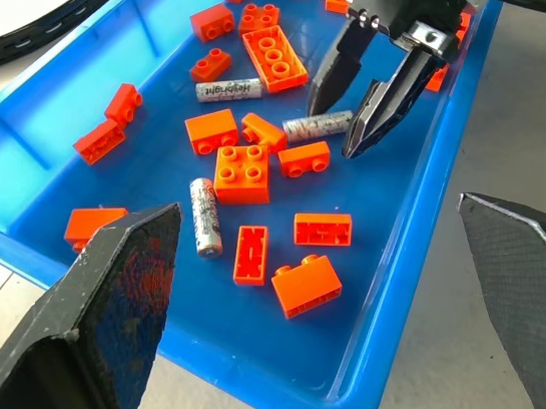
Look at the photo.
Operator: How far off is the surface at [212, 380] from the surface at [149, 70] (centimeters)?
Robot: roughly 22.5 cm
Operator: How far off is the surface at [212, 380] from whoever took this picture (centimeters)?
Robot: roughly 12.7 cm
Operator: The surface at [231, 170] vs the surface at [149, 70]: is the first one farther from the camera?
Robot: no
